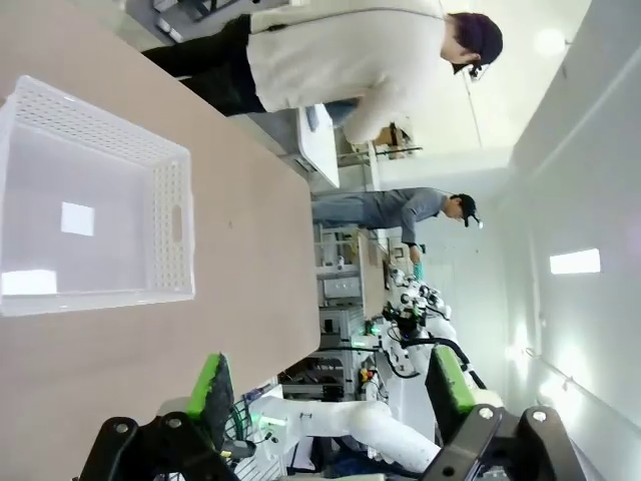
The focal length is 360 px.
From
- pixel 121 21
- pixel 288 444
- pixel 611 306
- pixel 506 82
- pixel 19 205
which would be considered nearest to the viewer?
pixel 19 205

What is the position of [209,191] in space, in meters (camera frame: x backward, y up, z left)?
(-0.643, 0.099, 0.203)

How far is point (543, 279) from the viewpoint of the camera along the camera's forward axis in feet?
11.871

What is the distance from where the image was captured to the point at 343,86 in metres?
0.985

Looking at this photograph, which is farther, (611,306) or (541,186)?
(541,186)

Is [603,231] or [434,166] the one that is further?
[434,166]

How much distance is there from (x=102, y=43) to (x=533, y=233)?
450.8 cm

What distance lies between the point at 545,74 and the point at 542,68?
0.107m

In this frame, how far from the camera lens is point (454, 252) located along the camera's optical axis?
470.2cm

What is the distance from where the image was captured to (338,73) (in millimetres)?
947

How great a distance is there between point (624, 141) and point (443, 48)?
2.145 metres

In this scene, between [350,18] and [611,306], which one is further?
[611,306]

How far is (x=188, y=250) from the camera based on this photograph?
0.465m

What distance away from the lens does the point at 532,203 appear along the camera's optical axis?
385.7 centimetres

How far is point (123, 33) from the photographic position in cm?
118.1

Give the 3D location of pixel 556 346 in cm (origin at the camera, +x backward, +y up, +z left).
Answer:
(-324.4, -108.3, -255.2)

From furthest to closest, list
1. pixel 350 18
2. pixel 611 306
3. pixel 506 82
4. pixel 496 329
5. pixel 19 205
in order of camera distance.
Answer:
pixel 496 329 > pixel 506 82 > pixel 611 306 > pixel 350 18 > pixel 19 205

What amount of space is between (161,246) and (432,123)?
4.202 meters

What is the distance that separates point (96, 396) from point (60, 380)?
0.187 ft

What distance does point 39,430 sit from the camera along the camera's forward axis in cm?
26.0

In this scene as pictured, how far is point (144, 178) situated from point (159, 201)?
0.045 meters

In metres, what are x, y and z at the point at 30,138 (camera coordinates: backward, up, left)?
(-0.294, 0.117, 0.316)

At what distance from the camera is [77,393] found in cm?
32.3
